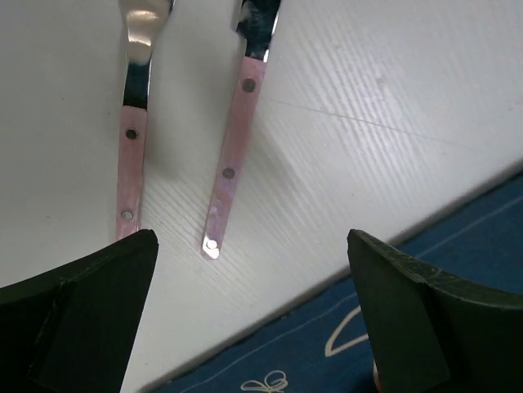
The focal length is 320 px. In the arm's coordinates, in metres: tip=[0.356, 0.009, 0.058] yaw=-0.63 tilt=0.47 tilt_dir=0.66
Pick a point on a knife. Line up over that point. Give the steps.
Knife: at (258, 15)
Where the gripper would land: (243, 200)
Gap right in the image ~ 0.009 m
Gap up in the image ~ 0.093 m
Image right, in the arm's axes = (cos(yaw), sin(yaw)) = (cos(-0.63), sin(-0.63)) = (0.808, -0.589)
Image up, in the arm's axes = (-sin(yaw), cos(yaw)) = (0.589, 0.808)
Move = gap right * image right + gap up * image up = 0.009 * (0.808, -0.589) + 0.093 * (0.589, 0.808) = (0.062, 0.070) m
Goal = tip + move = (0.356, 0.009) + (0.062, 0.070) = (0.418, 0.079) m
Distance to move = sqrt(0.062**2 + 0.070**2) = 0.094 m
Lined up already (within 0.02 m)? 0.094 >= 0.02, so no
